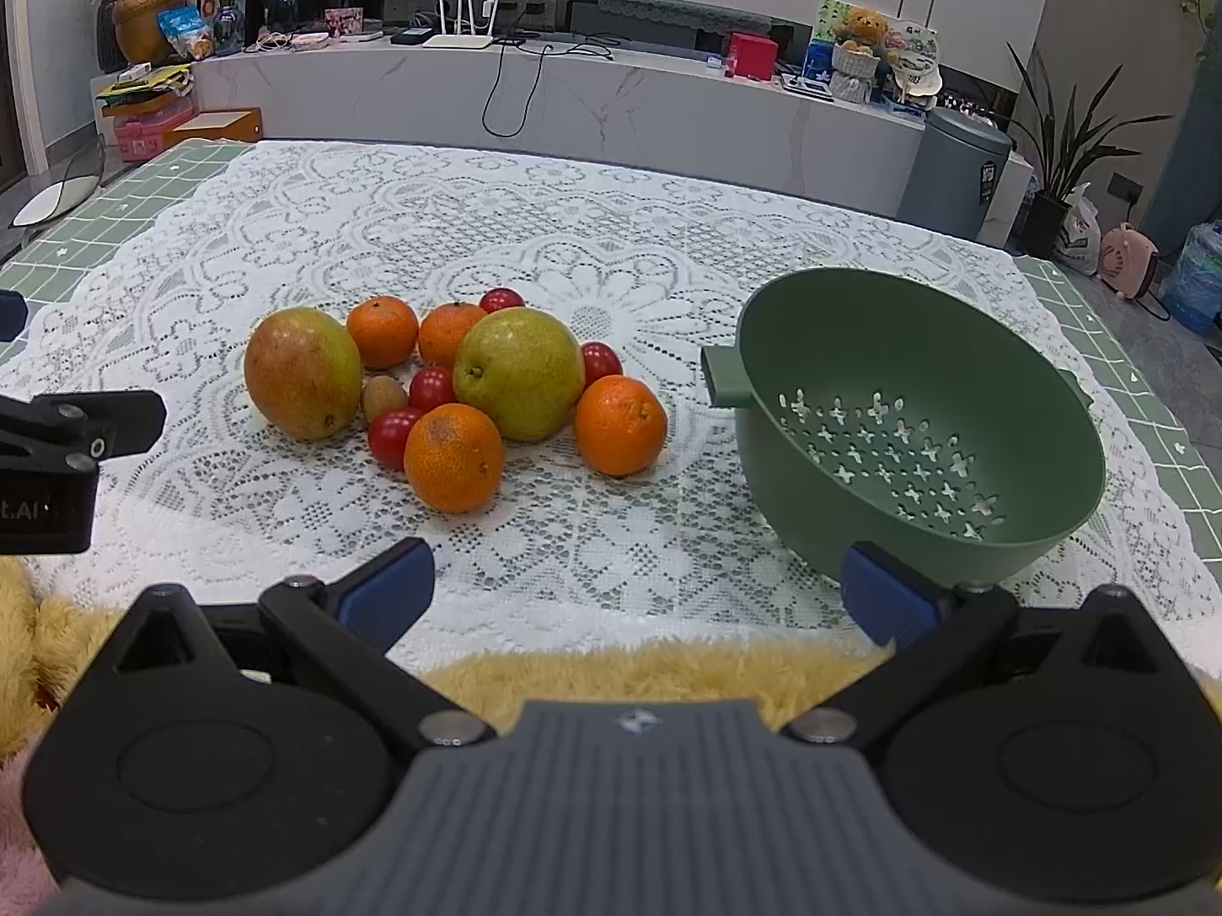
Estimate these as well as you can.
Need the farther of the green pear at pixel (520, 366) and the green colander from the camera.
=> the green colander
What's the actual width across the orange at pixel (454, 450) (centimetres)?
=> 4.3cm
